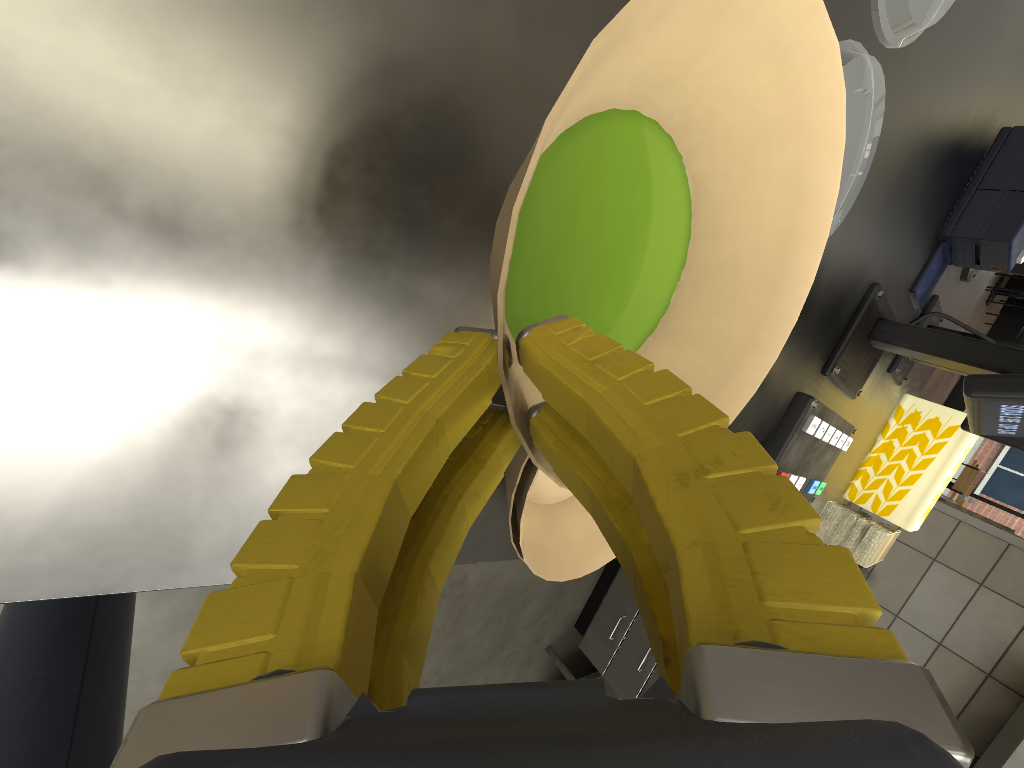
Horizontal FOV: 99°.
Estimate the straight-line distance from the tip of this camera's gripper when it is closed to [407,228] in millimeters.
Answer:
142

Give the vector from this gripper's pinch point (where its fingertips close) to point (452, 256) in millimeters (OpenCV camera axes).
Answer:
(-39, -78, 117)

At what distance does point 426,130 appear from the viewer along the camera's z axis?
228mm

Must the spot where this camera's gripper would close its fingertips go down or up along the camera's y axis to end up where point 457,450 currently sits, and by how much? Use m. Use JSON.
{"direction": "down", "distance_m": 0.020}

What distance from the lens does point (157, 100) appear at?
169 millimetres

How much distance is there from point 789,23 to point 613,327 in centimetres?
13.0

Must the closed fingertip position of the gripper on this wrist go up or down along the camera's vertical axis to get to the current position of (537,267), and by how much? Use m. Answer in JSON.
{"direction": "up", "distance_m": 0.050}

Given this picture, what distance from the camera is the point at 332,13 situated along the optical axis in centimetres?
18.8

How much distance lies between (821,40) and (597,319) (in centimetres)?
12.9

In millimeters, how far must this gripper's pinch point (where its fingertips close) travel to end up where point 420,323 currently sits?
141

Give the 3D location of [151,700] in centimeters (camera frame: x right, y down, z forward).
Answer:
(-99.8, 87.6, 120.4)

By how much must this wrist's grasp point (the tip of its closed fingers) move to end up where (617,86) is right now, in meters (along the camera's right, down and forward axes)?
(0.036, -0.108, 0.010)

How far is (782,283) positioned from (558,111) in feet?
0.581

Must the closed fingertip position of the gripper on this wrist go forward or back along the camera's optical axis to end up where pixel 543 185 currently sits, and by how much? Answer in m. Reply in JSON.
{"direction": "forward", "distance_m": 0.024}

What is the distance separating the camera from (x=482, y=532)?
1.246 ft

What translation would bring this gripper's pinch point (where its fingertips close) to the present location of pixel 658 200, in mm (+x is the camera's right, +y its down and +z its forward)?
(68, -89, 64)

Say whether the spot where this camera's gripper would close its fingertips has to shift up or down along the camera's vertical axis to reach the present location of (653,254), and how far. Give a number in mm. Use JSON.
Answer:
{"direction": "up", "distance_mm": 67}

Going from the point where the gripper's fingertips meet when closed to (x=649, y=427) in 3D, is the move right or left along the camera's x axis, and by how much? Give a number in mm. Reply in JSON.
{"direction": "right", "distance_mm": 25}

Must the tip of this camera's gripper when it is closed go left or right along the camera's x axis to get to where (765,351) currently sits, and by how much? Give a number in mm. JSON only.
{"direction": "right", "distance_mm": 133}

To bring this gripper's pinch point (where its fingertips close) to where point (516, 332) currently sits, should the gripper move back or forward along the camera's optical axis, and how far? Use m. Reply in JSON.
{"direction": "forward", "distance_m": 0.045}
